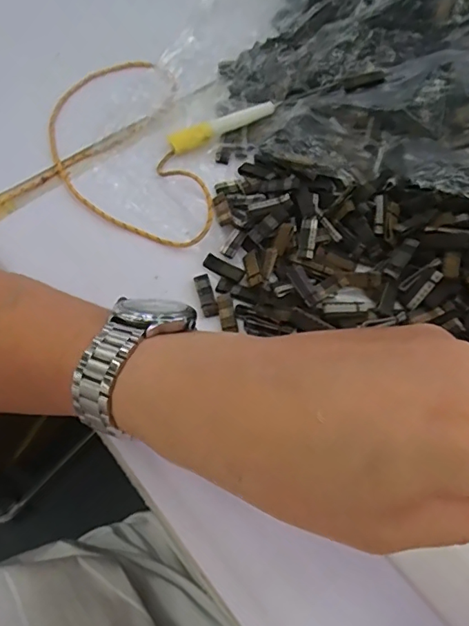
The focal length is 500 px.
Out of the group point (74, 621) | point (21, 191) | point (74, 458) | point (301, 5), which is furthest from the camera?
point (74, 458)

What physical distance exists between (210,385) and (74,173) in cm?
24.4

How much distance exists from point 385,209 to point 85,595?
0.32 metres

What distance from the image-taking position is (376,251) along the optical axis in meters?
0.32

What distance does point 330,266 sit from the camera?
1.062ft

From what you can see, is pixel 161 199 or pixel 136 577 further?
pixel 136 577

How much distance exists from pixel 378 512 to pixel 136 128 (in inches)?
12.78

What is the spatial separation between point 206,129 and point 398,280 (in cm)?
17.7

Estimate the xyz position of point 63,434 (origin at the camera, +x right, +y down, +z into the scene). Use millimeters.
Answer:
(-322, 229, 942)

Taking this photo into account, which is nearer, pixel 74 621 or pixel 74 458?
pixel 74 621

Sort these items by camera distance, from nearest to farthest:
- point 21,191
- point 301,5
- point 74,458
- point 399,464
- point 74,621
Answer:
1. point 399,464
2. point 74,621
3. point 21,191
4. point 301,5
5. point 74,458

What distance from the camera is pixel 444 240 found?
30.7cm

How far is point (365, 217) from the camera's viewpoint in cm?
32.6

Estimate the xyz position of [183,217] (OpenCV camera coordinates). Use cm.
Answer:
(-3.6, -6.7, 35.2)

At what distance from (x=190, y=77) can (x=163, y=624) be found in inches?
16.85

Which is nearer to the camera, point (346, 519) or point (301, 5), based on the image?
point (346, 519)

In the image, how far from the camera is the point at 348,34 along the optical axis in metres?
0.37

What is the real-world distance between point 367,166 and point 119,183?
0.593 feet

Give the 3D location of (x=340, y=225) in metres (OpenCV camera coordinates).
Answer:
(0.070, -0.058, 0.333)

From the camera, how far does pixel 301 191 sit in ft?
1.12

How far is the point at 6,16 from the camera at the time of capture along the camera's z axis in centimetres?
90.7

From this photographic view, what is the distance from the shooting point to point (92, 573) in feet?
1.16

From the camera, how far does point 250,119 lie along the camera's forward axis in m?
0.38
